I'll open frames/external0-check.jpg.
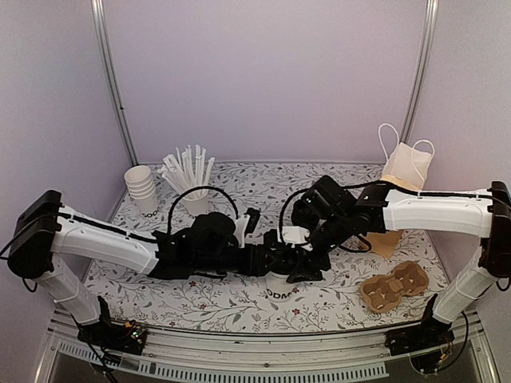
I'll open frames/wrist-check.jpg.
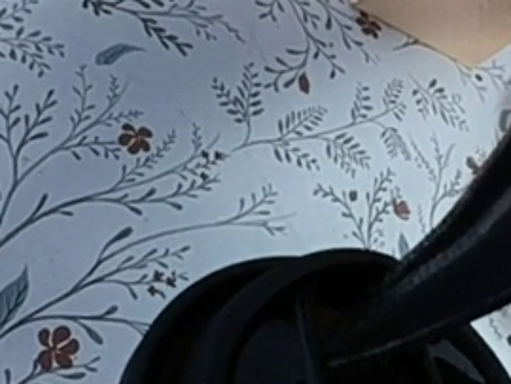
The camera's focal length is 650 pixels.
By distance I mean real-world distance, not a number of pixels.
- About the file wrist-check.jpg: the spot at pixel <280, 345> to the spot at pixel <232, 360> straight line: 0.5 in
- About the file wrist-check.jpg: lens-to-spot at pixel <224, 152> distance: 10.7 in
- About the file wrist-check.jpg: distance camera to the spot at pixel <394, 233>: 12.3 in
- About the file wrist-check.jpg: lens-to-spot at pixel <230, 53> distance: 11.6 in
